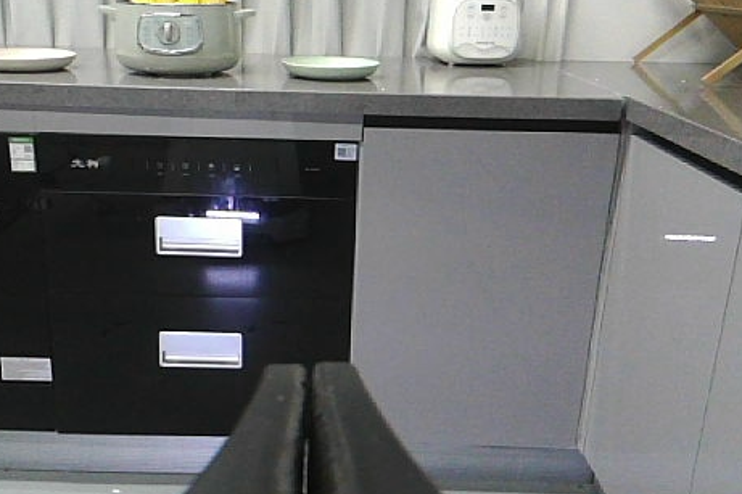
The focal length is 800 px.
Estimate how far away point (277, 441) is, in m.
0.092
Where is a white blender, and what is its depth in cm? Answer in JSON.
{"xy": [475, 18], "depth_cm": 175.2}
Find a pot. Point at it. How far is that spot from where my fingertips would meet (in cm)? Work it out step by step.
Where the fingertips would meet: pixel (314, 423), depth ≈ 12.0 cm
Pot: pixel (168, 39), depth ≈ 145.0 cm
Ahead = object depth - fingertip depth = 145.0 - 12.0 = 133.0 cm
Right of the fingertips ≈ -26.4 cm
Down from the fingertips ≈ -36.7 cm
Straight-line distance = sqrt(ahead^2 + right^2 + down^2) = sqrt(133.0^2 + (-26.4)^2 + (-36.7)^2) = 140.5 cm
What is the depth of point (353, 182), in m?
1.449
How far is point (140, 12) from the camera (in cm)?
145.3
